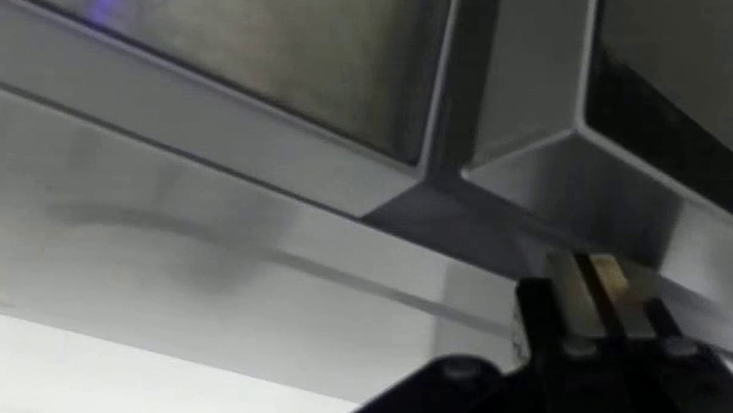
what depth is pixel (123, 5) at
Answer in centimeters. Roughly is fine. approx. 11 centimeters
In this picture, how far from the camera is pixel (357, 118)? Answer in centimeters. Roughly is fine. approx. 13 centimeters
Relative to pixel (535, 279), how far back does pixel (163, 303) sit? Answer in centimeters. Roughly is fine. approx. 11 centimeters
